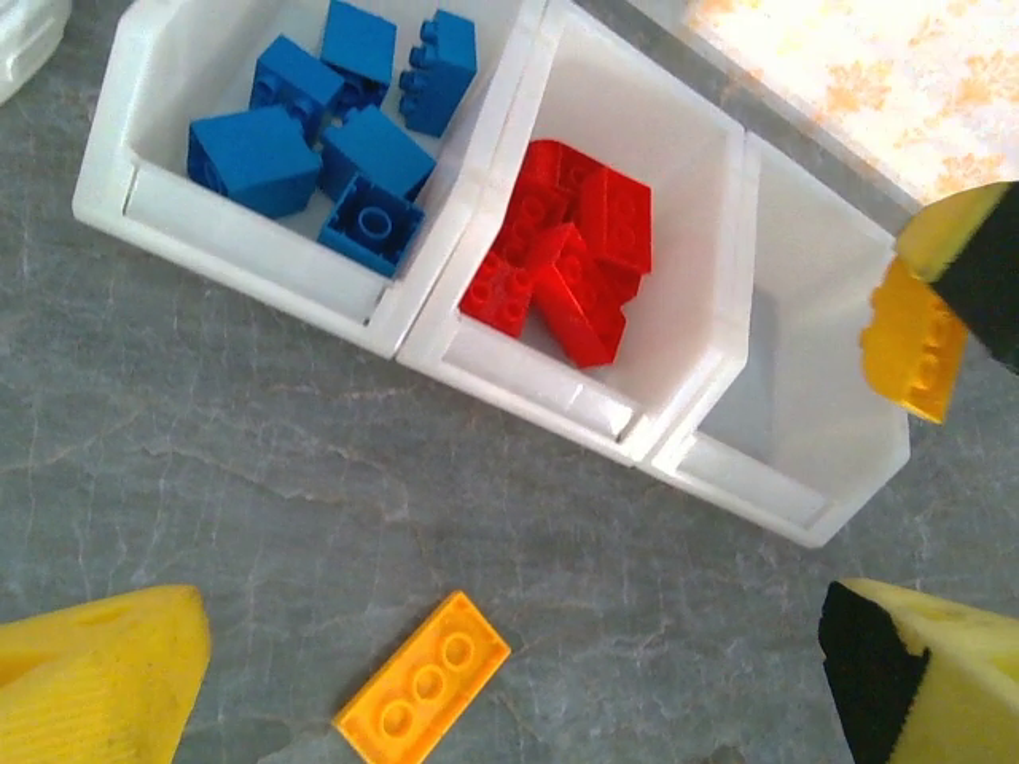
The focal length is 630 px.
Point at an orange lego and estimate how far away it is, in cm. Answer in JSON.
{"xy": [419, 693], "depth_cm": 22.8}
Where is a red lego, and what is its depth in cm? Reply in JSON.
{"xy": [575, 298], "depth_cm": 28.5}
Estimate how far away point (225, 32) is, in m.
0.237
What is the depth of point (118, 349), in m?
0.229
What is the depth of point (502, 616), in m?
0.264
